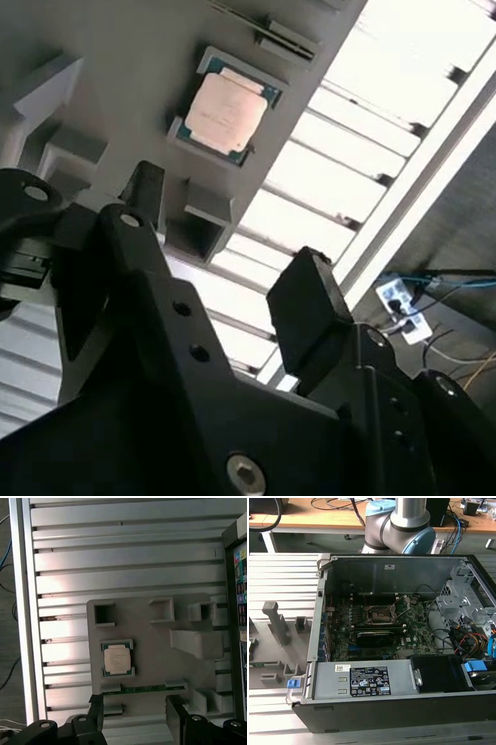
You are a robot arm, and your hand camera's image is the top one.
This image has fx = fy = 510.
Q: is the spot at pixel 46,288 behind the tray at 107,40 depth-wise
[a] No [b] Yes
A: [a]
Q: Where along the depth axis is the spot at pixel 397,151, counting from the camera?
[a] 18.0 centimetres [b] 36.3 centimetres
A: [b]
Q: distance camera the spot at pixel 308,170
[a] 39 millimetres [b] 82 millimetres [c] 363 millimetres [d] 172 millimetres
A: [c]
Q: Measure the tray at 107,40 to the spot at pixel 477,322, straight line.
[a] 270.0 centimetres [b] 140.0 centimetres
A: [b]
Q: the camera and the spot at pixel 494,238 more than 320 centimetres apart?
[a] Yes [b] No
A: [b]
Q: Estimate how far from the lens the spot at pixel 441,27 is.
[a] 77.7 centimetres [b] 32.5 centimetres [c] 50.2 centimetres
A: [b]
